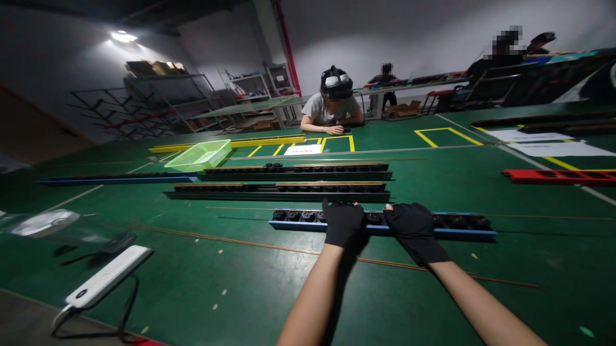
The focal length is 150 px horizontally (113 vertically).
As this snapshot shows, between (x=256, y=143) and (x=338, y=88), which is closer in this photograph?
(x=338, y=88)

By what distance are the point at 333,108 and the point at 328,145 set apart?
0.482 metres

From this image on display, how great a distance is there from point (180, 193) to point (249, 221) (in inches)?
15.48

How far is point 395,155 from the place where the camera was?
26.83 inches

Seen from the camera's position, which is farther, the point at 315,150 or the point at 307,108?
the point at 307,108

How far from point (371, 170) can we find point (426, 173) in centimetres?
21.0

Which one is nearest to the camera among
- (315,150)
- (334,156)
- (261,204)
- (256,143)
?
(261,204)

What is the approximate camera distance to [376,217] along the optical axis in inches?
14.26

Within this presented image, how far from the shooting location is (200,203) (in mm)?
616

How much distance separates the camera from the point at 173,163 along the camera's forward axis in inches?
34.20

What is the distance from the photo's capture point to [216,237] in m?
0.459

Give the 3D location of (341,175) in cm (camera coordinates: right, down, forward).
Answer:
(11.5, 1.9, 57.7)

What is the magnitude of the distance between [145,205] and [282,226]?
2.319ft

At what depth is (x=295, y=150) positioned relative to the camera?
918mm

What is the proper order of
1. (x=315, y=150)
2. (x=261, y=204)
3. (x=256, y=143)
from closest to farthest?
(x=261, y=204), (x=315, y=150), (x=256, y=143)

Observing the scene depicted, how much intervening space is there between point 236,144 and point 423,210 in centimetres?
116.4

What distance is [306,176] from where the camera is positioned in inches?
24.11

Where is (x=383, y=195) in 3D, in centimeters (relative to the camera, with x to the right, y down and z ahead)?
(21.3, 9.4, 44.7)

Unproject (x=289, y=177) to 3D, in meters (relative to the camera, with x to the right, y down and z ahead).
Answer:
(-0.092, 0.030, 0.621)

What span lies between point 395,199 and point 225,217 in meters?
0.579

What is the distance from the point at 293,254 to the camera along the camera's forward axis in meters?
0.373

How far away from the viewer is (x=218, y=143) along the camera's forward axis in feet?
3.812
